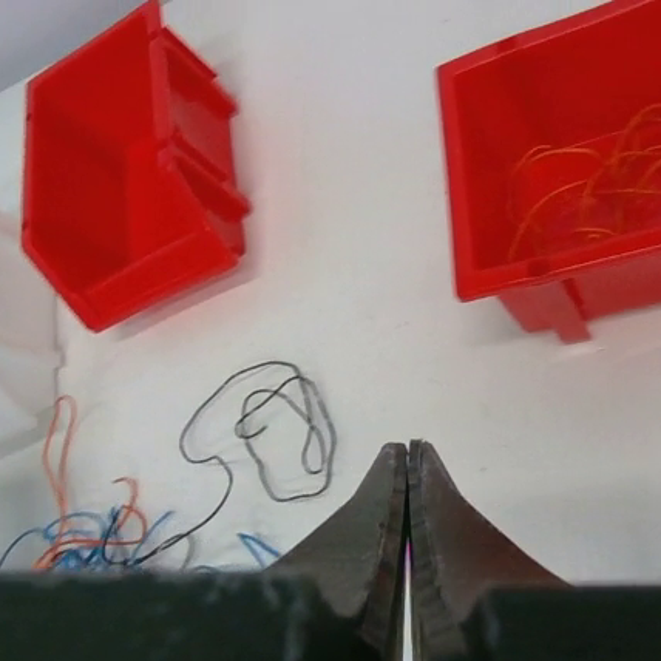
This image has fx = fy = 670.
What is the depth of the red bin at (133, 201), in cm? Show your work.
True size ≈ 17.2 cm
Opposite edges: (23, 246), (235, 104)
Apparent size = √((235 - 23)² + (246 - 104)²) = 255 px
Distance from the camera = focal length · true size / apparent size = 670 · 17.2 / 255 = 45.2 cm
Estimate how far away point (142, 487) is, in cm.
41.4
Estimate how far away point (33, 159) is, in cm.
43.3
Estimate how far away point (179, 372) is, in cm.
43.0
